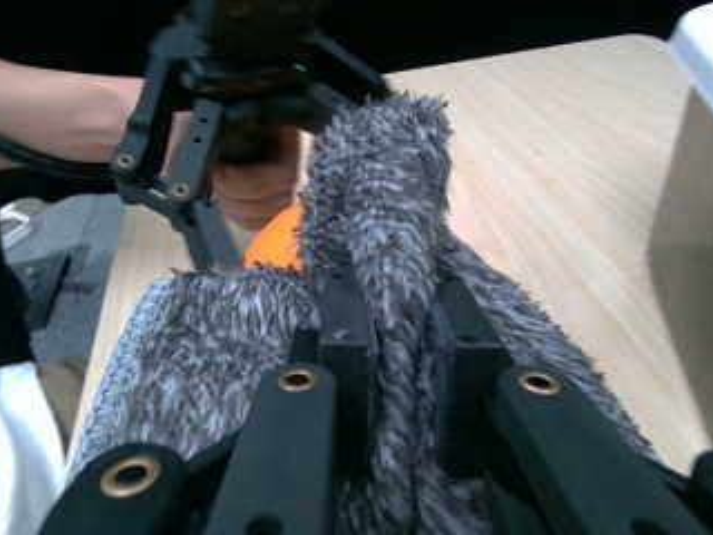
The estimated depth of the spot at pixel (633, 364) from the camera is 9.7 inches.
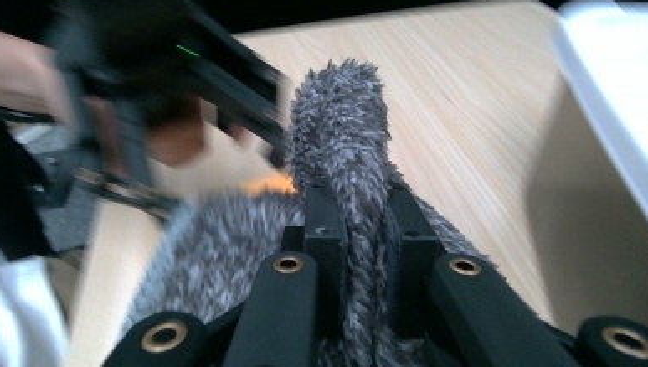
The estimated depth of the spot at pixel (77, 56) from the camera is 6.6 inches.
